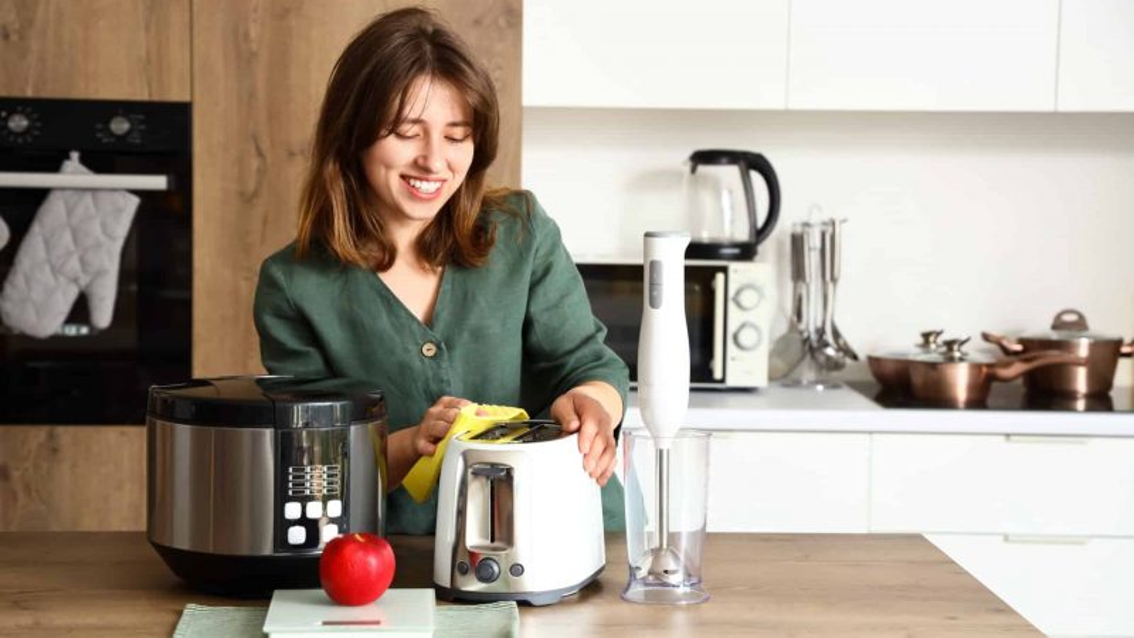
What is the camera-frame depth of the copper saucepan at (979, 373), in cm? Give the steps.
Edge pixels: (908, 394), (1085, 359)
True size parallel to the image plane ≈ 35.8 cm
Size in pixels = √((1085 − 908)² + (394 − 359)²) = 180 px
Focal length ≈ 1420 px
Distance from the camera = focal length × true size ÷ size in pixels = 1420 × 35.8 ÷ 180 = 282.4 cm
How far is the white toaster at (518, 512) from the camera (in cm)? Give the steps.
Edge pixels: (530, 420), (531, 605)
True size parallel to the image plane ≈ 17.4 cm
Size in pixels = √((531 − 530)² + (605 − 420)²) = 185 px
Distance from the camera = focal length × true size ÷ size in pixels = 1420 × 17.4 ÷ 185 = 133.6 cm
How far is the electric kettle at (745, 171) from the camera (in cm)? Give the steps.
Edge pixels: (733, 149), (733, 260)
True size parallel to the image plane ≈ 24.3 cm
Size in pixels = 260 − 149 = 111 px
Distance from the camera = focal length × true size ÷ size in pixels = 1420 × 24.3 ÷ 111 = 310.9 cm
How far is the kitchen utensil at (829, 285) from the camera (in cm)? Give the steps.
Edge pixels: (822, 221), (838, 370)
True size parallel to the image plane ≈ 33.2 cm
Size in pixels = √((838 − 822)² + (370 − 221)²) = 150 px
Distance from the camera = focal length × true size ÷ size in pixels = 1420 × 33.2 ÷ 150 = 314.3 cm
